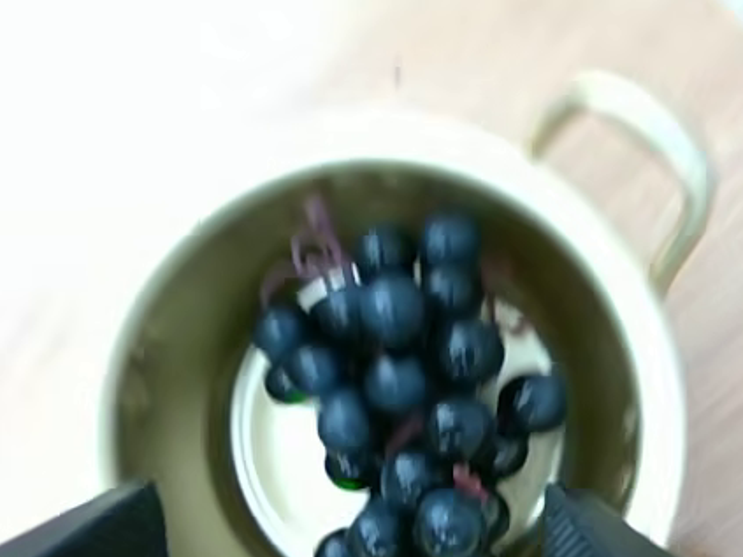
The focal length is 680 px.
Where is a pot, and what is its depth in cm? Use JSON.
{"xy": [192, 424], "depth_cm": 22.3}
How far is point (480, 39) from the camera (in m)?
0.272
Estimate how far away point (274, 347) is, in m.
0.209
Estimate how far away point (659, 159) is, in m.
0.256
